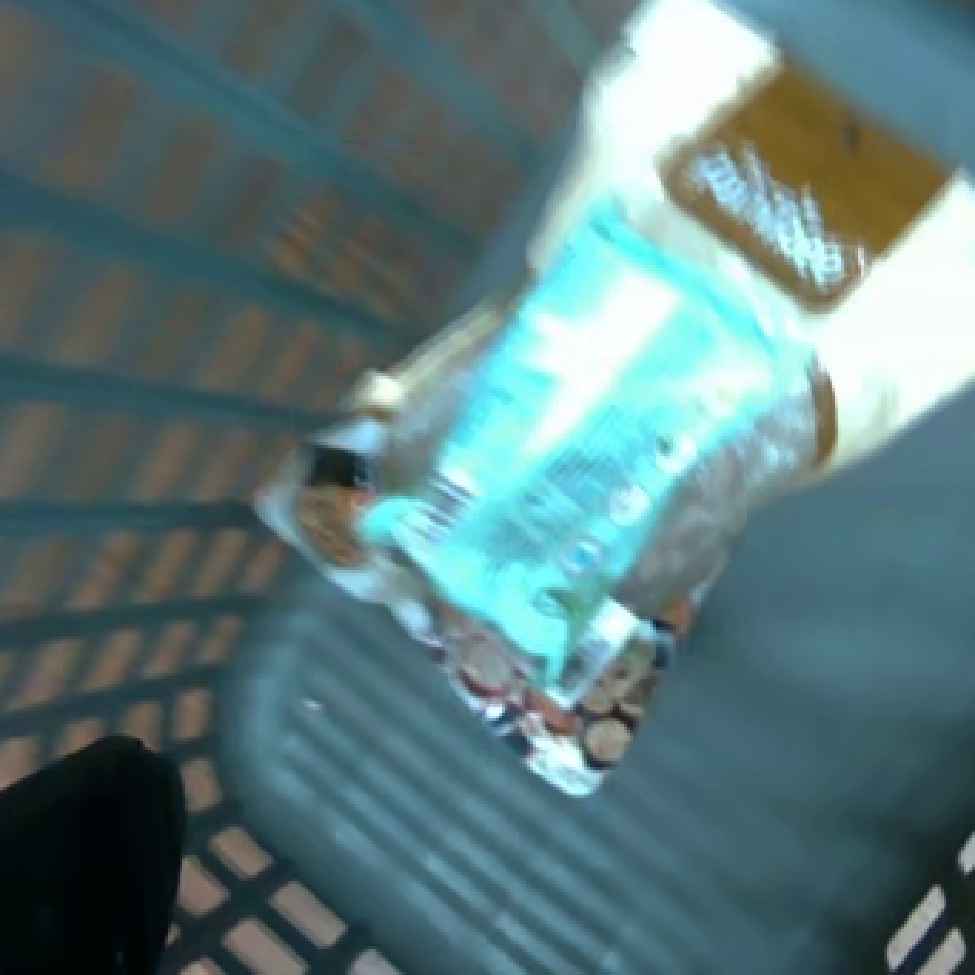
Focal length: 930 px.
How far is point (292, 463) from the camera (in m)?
0.29
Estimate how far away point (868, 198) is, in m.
0.28
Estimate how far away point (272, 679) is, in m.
0.34
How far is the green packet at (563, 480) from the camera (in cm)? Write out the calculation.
Real size ≈ 12.0 cm
Opposite edges: (465, 615), (713, 275)
Size in the image = √((713 − 465)² + (615 − 275)²) = 421 px
Depth = focal length × real size / size in the image = 930 × 12.0 / 421 = 26.5 cm
